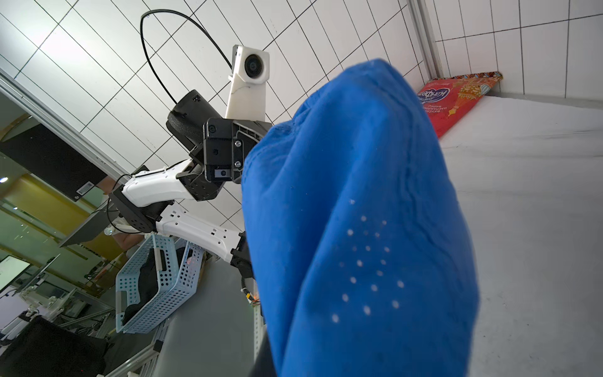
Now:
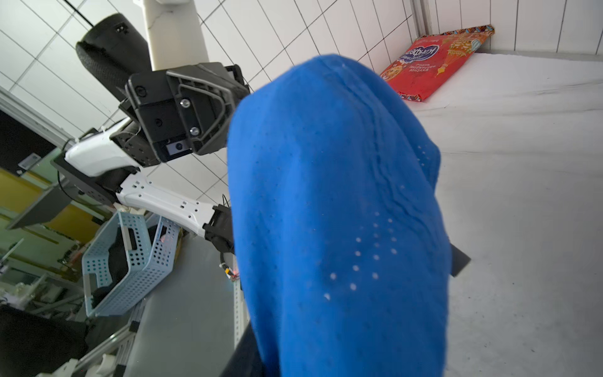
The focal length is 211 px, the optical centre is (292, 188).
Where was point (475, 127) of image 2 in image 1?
[486, 167]
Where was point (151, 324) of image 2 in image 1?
[174, 345]
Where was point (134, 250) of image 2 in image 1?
[163, 270]
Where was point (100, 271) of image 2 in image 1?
[131, 289]
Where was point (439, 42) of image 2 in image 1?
[450, 86]
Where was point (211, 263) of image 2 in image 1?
[231, 286]
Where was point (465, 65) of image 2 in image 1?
[475, 108]
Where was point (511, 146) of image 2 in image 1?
[522, 187]
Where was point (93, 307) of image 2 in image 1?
[123, 324]
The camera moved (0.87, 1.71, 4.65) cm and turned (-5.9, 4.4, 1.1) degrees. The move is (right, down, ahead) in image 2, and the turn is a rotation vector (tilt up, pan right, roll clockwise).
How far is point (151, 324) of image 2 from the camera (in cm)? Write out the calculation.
In image 1: (174, 345)
Lens distortion: small, but non-square pixels can throw off triangulation
Depth by eye ≈ 64.9 cm
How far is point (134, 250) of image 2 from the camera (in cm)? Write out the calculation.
In image 1: (163, 270)
Lens distortion: small, but non-square pixels can throw off triangulation
Depth by eye ≈ 66.8 cm
